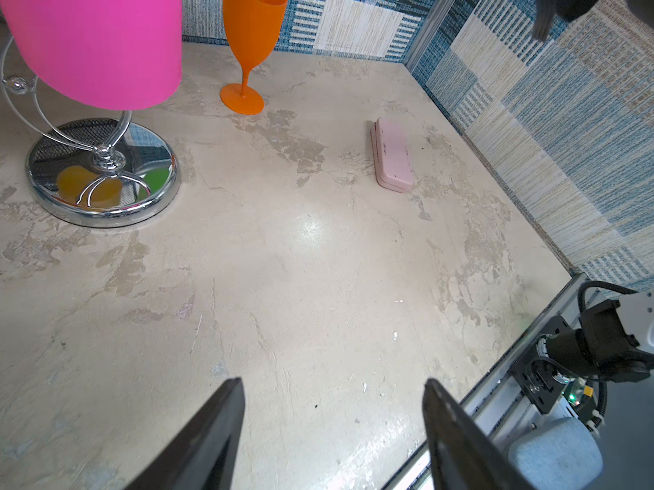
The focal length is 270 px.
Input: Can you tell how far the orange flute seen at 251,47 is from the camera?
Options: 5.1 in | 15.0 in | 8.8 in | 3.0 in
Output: 15.0 in
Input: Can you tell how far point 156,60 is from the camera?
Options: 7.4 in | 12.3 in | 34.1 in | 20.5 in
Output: 7.4 in
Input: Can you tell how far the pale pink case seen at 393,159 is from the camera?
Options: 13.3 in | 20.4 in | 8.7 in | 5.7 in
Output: 20.4 in
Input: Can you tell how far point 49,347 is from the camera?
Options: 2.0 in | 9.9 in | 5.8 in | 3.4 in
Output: 9.9 in
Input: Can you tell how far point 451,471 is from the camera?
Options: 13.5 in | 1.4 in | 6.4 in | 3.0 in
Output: 3.0 in
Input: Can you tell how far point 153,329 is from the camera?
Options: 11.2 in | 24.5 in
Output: 11.2 in
